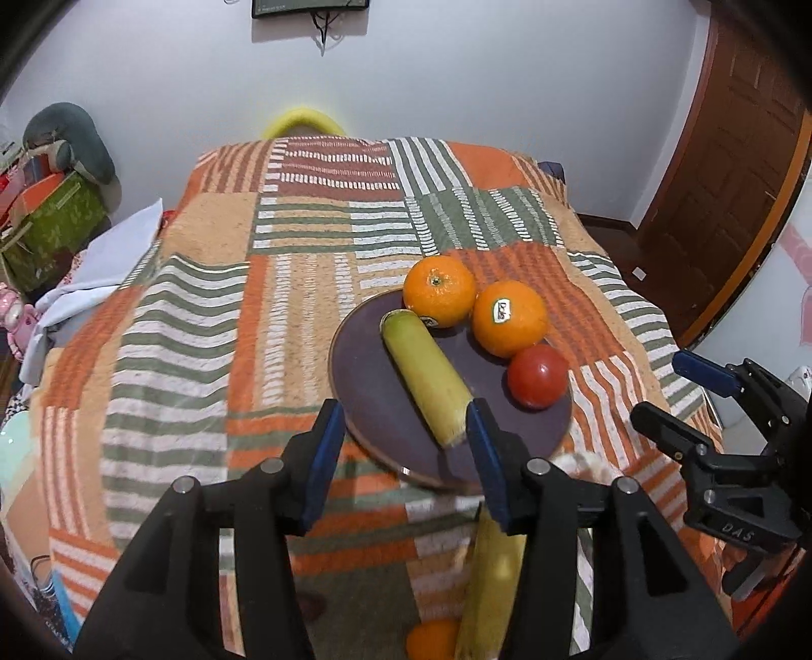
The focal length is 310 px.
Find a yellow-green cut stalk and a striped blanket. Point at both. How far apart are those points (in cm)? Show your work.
Yellow-green cut stalk: at (438, 390), depth ≈ 19.1 cm
Striped blanket: at (196, 372), depth ≈ 20.8 cm
Difference across the image ≈ 18.9 cm
Depth difference = 20.8 - 19.1 = 1.7 cm
Total distance = √(difference across the image² + depth difference²) = √(18.9² + 1.7²) = 19.0 cm
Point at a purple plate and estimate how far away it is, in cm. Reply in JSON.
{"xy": [384, 420], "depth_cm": 19.7}
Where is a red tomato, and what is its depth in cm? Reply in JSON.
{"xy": [539, 369], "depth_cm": 20.9}
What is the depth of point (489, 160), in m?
0.47
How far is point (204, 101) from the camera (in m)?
0.74
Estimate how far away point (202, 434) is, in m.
0.17
